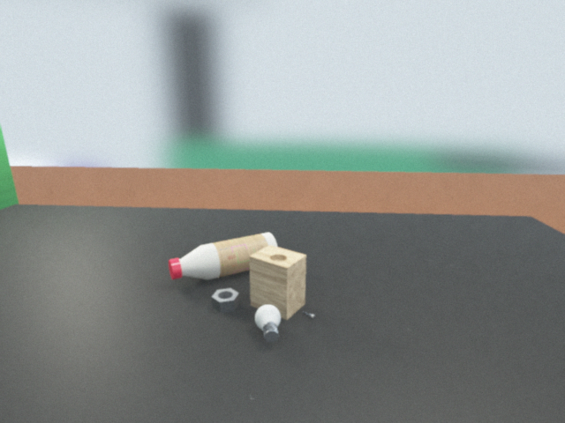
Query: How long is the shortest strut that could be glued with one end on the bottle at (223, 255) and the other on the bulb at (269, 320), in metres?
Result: 0.121
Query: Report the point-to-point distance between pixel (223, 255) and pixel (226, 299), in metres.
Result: 0.087
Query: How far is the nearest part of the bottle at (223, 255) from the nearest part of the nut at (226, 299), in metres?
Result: 0.046
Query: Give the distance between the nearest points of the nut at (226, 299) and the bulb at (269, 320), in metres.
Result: 0.045
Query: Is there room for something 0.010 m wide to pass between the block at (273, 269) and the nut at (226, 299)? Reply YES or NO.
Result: YES
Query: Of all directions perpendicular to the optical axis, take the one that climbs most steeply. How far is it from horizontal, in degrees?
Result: 72
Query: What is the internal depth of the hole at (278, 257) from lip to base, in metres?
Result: 0.008
